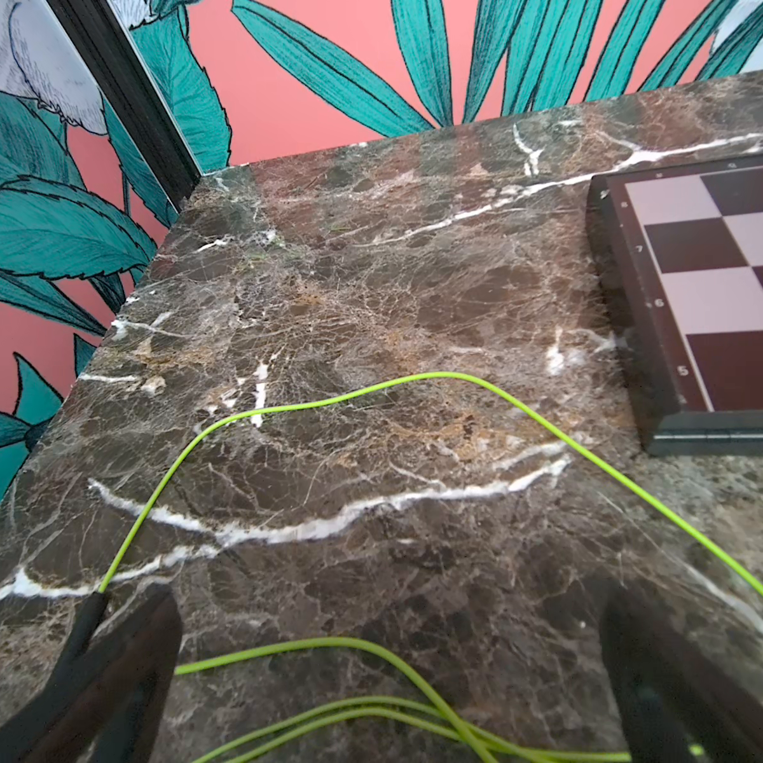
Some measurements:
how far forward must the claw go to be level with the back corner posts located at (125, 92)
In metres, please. It's 0.36 metres.
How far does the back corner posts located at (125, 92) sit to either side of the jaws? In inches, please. 9 inches to the left to line up with the back corner posts located at (125, 92).
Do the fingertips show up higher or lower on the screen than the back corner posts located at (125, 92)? The fingertips are lower in the shot.
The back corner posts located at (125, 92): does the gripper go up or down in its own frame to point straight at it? For pointing at the back corner posts located at (125, 92), the required vertical shift in the gripper frame is up.
